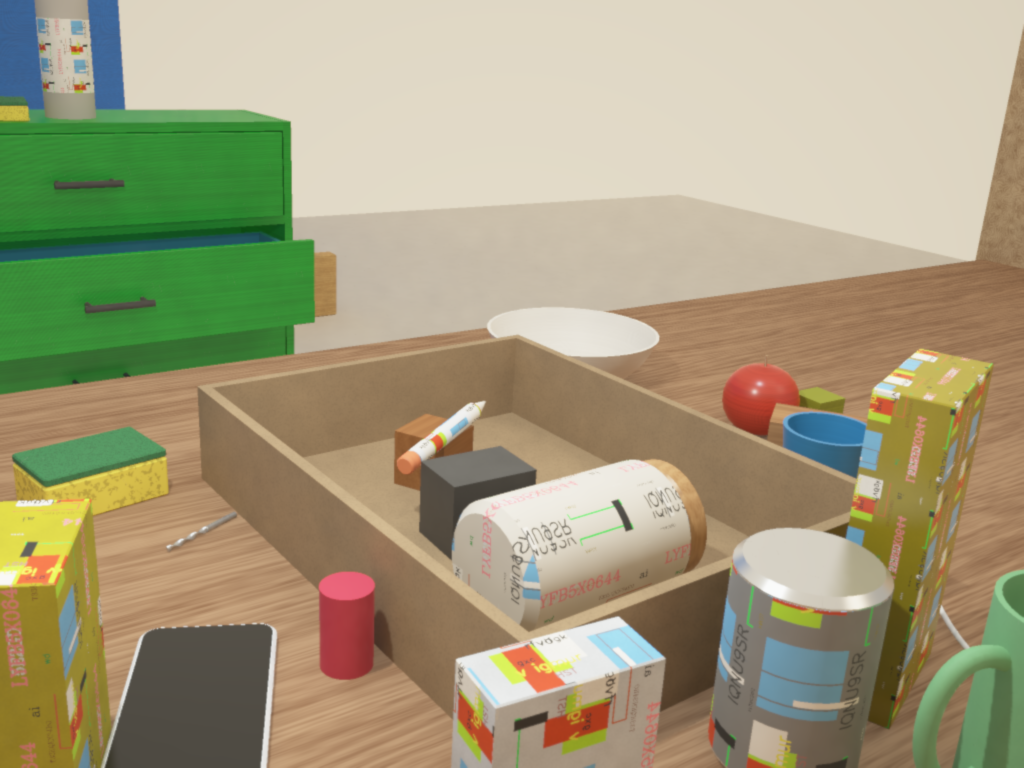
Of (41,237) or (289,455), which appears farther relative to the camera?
(41,237)

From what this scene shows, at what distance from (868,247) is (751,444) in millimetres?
5081

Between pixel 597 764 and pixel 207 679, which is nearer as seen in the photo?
pixel 597 764

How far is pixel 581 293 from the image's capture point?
416.0 cm

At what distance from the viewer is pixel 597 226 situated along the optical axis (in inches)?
220.28

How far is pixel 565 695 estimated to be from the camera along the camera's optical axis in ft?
1.354

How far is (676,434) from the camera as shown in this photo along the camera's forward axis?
0.786 meters

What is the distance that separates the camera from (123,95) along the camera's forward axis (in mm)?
5349

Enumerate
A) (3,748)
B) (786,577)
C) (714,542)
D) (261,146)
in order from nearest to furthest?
(3,748) < (786,577) < (714,542) < (261,146)

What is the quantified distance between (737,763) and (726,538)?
0.837ft

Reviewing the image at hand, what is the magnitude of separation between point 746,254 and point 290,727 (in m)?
4.815

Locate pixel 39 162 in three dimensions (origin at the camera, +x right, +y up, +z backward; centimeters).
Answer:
(-71.7, 33.6, -156.8)

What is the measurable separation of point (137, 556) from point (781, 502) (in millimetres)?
434

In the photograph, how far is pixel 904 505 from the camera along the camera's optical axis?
512 mm

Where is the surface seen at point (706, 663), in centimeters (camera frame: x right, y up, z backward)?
(10.6, -15.3, -56.3)

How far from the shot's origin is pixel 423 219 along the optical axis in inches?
216.85

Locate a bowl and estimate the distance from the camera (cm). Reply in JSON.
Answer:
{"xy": [583, 336], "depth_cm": 111.8}

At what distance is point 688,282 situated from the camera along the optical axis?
4450 mm
